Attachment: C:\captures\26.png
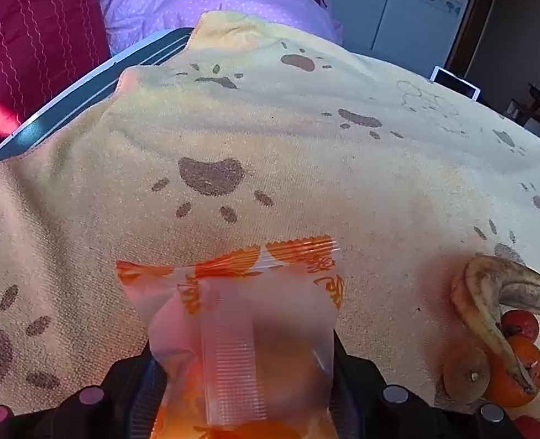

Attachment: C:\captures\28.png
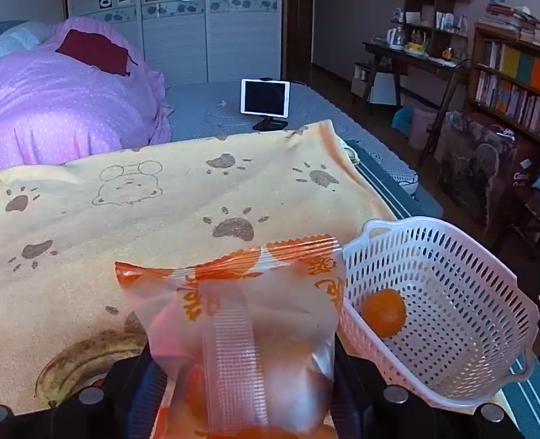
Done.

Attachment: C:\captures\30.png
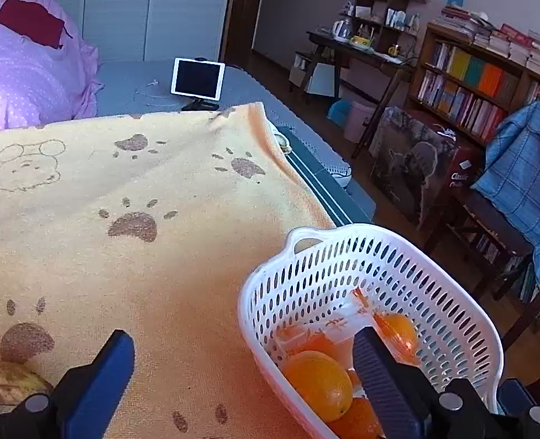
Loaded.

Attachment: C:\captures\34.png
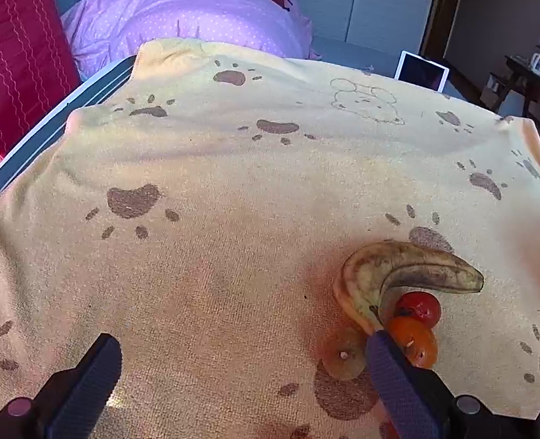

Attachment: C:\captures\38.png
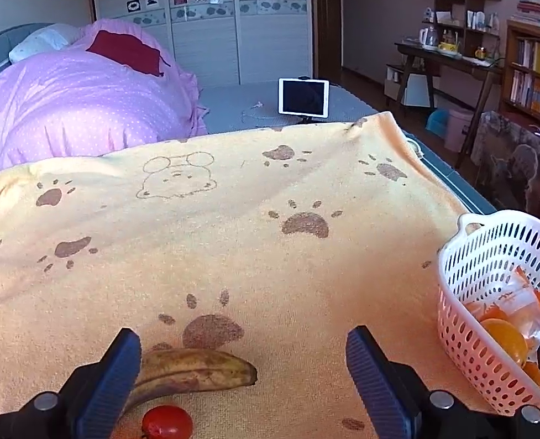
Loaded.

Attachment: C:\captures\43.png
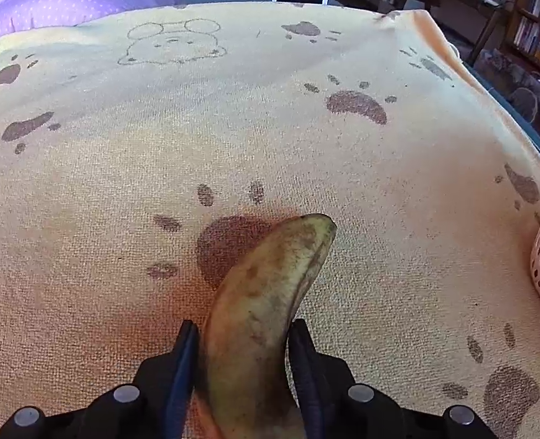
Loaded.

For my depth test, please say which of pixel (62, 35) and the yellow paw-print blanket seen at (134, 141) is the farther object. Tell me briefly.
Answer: Pixel (62, 35) is deeper.
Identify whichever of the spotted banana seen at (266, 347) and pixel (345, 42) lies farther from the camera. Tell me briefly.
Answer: Pixel (345, 42) is the more distant one.
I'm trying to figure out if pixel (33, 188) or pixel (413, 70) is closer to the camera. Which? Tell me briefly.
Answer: Pixel (33, 188) is closest.
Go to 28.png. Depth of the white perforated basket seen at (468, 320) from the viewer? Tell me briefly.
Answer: I'd say 11.2 inches.
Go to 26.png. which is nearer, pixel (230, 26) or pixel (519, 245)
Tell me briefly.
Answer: Pretty sure it's pixel (519, 245).
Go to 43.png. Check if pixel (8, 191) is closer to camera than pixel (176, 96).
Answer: yes
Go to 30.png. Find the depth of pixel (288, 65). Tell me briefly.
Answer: Looks like 159.5 inches.
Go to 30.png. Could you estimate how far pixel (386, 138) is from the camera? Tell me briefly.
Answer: Approximately 77.8 inches.
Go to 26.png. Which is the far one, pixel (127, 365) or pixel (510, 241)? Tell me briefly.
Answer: Pixel (510, 241), I'd say.
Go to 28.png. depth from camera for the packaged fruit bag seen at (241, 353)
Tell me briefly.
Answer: Close to 3.3 inches.
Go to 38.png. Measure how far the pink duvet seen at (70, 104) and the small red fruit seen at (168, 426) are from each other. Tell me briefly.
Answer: Best guess: 40.4 inches.
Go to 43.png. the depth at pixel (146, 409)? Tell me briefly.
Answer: Approximately 2.8 inches.
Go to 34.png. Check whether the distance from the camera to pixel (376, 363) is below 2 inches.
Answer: no
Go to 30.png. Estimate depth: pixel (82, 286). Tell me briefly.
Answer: It's 9.2 inches away.
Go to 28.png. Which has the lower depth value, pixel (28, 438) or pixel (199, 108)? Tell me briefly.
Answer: Going with pixel (28, 438).
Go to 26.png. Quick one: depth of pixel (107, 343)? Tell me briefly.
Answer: It's 4.8 inches away.
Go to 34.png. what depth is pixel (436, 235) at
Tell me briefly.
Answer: Somewhere near 10.5 inches.
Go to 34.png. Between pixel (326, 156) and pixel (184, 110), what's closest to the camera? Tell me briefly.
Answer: The closer one is pixel (326, 156).
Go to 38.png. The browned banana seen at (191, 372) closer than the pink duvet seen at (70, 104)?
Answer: yes
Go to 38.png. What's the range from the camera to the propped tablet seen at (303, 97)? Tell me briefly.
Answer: Roughly 57.1 inches from the viewpoint.
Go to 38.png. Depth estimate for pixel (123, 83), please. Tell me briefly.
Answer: Close to 42.2 inches.
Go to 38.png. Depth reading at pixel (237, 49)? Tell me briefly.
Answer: Roughly 132.5 inches.
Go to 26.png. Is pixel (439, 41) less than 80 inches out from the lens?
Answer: no
